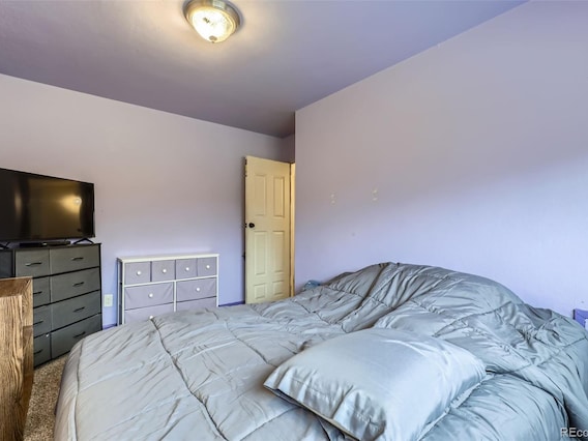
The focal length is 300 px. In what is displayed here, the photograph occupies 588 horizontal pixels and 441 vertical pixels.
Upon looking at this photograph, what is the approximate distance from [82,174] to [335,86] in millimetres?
2545

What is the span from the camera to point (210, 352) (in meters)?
1.25

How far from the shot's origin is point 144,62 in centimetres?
233

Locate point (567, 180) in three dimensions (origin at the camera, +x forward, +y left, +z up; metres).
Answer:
(1.55, -1.41, 0.20)

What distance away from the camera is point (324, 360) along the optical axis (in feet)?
3.01

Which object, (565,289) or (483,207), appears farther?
(483,207)

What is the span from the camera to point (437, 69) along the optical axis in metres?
2.09

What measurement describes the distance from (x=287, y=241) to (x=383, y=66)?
2.51 m

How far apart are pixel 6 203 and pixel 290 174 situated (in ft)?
9.61

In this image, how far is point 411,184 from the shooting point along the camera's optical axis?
88.8 inches

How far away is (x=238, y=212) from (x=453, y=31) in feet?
9.60

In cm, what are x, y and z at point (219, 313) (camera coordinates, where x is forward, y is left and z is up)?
(174, 42, -53)

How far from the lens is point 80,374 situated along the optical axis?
110cm

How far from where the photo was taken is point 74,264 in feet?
8.14

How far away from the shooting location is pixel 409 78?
2262 mm

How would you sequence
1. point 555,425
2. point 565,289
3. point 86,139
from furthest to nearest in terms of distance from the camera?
point 86,139, point 565,289, point 555,425

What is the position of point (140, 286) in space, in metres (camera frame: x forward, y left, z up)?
(3.00, 1.51, -0.65)

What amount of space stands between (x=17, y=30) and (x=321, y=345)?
265 cm

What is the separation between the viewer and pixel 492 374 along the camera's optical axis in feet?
3.71

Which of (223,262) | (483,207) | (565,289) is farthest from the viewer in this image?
(223,262)

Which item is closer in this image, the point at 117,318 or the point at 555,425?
the point at 555,425

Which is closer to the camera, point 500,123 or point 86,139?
point 500,123

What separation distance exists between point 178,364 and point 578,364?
159 cm
